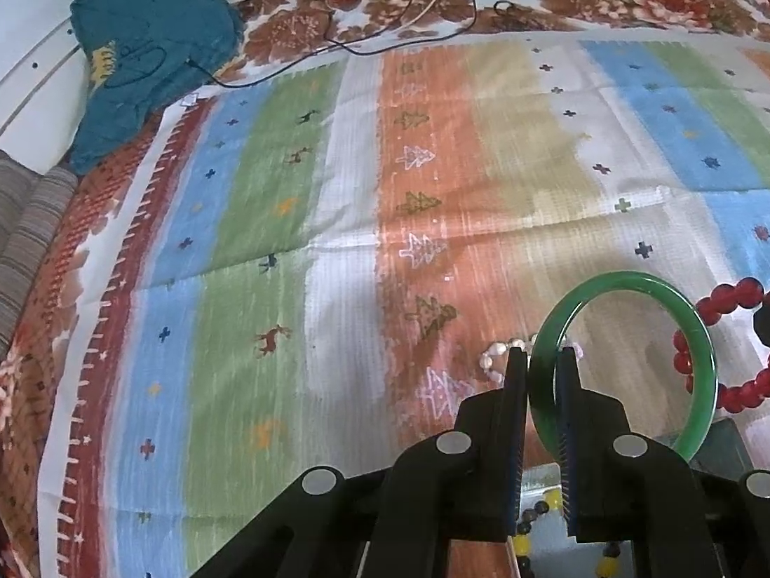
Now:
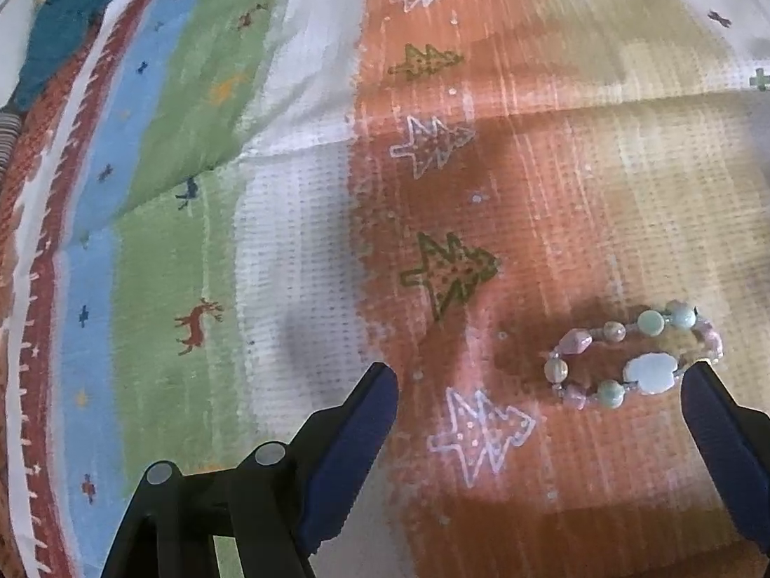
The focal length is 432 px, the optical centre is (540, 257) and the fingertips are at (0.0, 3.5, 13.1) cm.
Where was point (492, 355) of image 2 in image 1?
[452, 356]
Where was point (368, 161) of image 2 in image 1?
[386, 257]
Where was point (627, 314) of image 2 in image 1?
[527, 339]
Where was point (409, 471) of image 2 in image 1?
[404, 407]
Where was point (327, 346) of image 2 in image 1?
[361, 350]
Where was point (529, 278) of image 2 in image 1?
[473, 320]
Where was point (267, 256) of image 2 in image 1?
[325, 303]
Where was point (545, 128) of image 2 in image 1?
[485, 242]
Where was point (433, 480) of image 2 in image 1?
[416, 413]
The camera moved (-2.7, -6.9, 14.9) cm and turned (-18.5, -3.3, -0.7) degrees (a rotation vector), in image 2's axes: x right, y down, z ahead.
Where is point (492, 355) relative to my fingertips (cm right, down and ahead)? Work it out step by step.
Same point in image 1: (452, 356)
Lens distortion: small
With the camera's turn undone = (452, 356) rotated by (18.5, 3.3, 0.7) degrees = (479, 213)
Disparity in y = 213 - 355 = -142 px
Pixels from centre = 213 - 257 = -44 px
Depth = (focal length * move down - pixels from centre * move ahead) / disparity = (432 * (-6.9) - (-44) * 14.9) / (-142) = (-2980.8 - (-655.6)) / (-142) = -2325.2 / (-142) = 16.4 cm
Right of the camera = (x - centre x) * depth / focal length = (492 - 540) * 16.4 / 432 = -1.8 cm
Down from the camera = (y - centre y) * depth / focal length = (355 - 257) * 16.4 / 432 = 3.7 cm
Offset = (right, down, depth) - fingertips = (-1.8, 3.7, 16.4) - (0.0, 3.5, 13.1) = (-1.8, 0.2, 3.3) cm
If I closed now, would that point be between the fingertips? no
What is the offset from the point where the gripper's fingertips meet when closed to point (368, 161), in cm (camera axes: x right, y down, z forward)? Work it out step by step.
Same point in image 1: (386, 257)
Lens distortion: too large to triangulate
Depth: about 19.5 cm
Right of the camera: about -8.4 cm
Down from the camera: about -4.7 cm
Offset = (right, down, depth) - fingertips = (-8.4, -4.7, 19.5) - (0.0, 3.5, 13.1) = (-8.4, -8.2, 6.4) cm
If I closed now, would that point be between the fingertips? no
